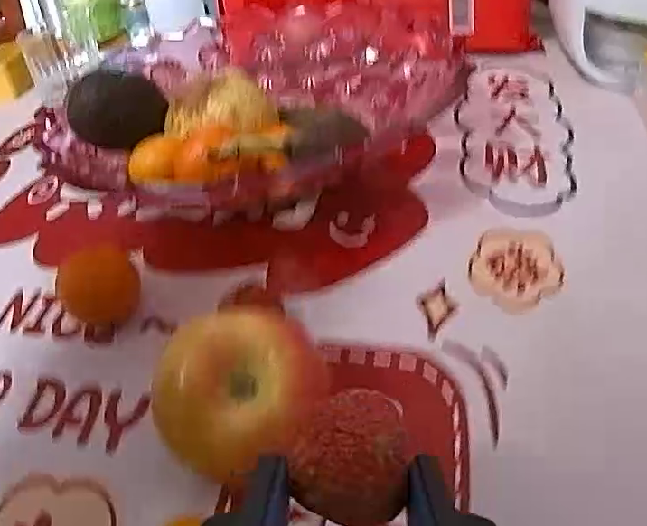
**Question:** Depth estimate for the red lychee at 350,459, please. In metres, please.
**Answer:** 0.104 m

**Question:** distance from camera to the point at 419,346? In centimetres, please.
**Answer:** 24.4 cm

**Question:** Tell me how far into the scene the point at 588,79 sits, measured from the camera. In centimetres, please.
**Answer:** 42.9 cm

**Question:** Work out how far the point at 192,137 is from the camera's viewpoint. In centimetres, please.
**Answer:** 29.3 cm

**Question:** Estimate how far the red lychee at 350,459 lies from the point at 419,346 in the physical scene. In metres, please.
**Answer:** 0.145 m

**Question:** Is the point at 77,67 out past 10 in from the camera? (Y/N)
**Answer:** Y

